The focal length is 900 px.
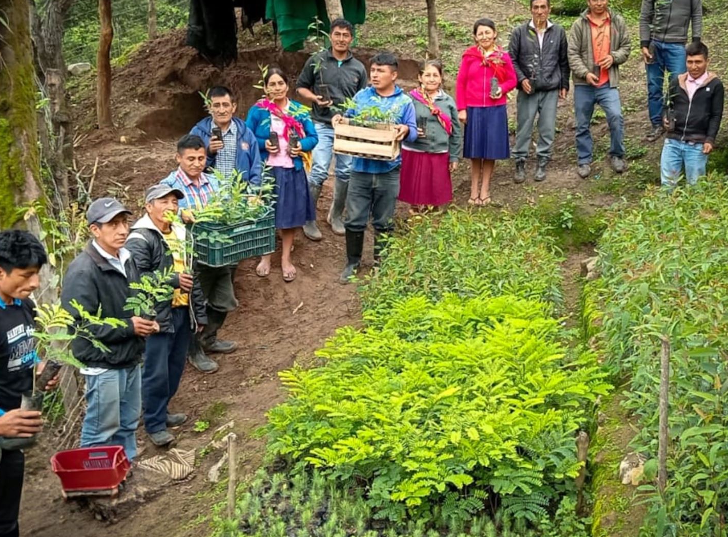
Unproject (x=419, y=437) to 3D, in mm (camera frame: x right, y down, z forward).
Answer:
(290, 886, 4755)

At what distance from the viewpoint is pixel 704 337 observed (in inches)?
155

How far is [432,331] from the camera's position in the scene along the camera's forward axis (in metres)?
6.13

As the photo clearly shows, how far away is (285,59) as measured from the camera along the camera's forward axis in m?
12.5

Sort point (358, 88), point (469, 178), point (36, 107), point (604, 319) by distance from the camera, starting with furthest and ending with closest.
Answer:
point (469, 178)
point (358, 88)
point (36, 107)
point (604, 319)

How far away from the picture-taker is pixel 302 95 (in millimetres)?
8630

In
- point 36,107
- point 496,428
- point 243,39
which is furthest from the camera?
point 243,39

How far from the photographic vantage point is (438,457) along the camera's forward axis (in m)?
4.63

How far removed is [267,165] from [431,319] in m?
2.37

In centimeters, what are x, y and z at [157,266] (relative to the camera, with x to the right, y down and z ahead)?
(-135, -1, 586)

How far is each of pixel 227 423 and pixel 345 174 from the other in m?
3.03

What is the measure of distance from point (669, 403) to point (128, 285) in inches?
124

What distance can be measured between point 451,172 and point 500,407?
5399 millimetres

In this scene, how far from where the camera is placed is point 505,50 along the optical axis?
30.8 ft

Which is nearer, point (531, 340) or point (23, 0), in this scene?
point (531, 340)

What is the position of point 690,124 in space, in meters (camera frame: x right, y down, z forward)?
(3.07, -1.36, 8.52)

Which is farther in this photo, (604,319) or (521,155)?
(521,155)

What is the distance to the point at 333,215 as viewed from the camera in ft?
29.6

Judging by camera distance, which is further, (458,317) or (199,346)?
(199,346)

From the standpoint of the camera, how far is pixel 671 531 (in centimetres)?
359

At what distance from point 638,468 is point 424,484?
105 centimetres

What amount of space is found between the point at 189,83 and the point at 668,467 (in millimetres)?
9829

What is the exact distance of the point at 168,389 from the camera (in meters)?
6.25
